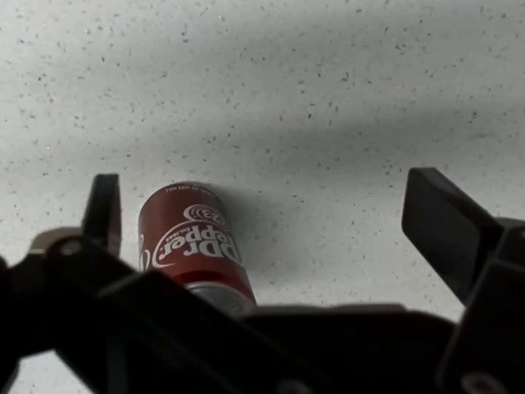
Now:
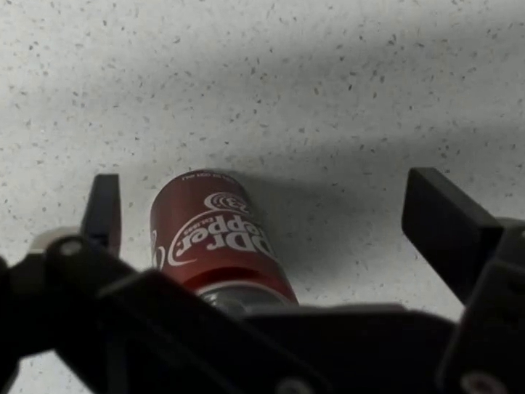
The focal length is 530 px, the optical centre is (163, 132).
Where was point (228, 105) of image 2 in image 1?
[206, 128]
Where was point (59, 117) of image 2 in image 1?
[62, 136]
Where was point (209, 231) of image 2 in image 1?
[186, 239]
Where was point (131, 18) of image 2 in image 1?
[125, 56]
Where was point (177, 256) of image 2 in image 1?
[160, 259]
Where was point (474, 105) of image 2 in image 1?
[413, 132]
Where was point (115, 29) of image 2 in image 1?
[111, 65]
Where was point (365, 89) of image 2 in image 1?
[322, 118]
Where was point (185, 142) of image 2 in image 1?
[169, 159]
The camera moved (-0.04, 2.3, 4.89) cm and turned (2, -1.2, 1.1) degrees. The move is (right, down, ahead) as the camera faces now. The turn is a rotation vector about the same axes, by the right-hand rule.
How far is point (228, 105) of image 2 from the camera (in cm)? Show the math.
Match in image 1: (206, 128)
Lens distortion: small
Corrected for the turn = (206, 128) rotated by (-2, 1.2, -1.1) degrees = (217, 146)
Disparity in y = 146 - 105 = 41 px
Pixels from centre = 146 - 132 = 14 px
Depth = (focal length * move down - pixels from centre * move ahead) / disparity = (530 * 2.3 - 14 * 4.89) / 41 = (1219 - 68.46) / 41 = 1150.54 / 41 = 28.1 cm
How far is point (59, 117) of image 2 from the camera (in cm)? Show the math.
Match in image 1: (62, 136)
Lens distortion: small
Corrected for the turn = (62, 136) rotated by (-2, 1.2, -1.1) degrees = (74, 156)
Disparity in y = 156 - 117 = 39 px
Pixels from centre = 156 - 132 = 24 px
Depth = (focal length * move down - pixels from centre * move ahead) / disparity = (530 * 2.3 - 24 * 4.89) / 39 = (1219 - 117.36) / 39 = 1101.64 / 39 = 28.2 cm
